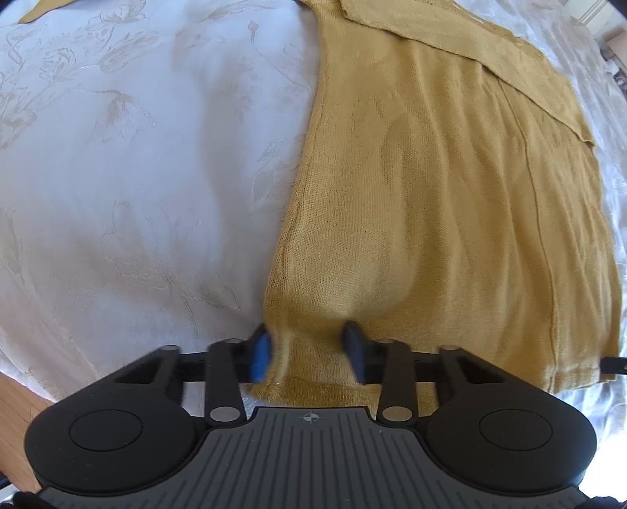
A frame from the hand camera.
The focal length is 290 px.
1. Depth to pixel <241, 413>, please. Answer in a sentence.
That's 6.1 centimetres.
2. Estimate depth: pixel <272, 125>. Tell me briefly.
About 15.4 centimetres.
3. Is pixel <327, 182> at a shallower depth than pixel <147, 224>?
No.
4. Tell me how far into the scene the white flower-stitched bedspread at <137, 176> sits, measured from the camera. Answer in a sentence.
It's roughly 13.1 centimetres from the lens.
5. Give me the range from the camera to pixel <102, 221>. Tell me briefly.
12.3 centimetres from the camera.
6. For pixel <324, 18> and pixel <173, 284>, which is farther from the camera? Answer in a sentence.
The more distant is pixel <324, 18>.
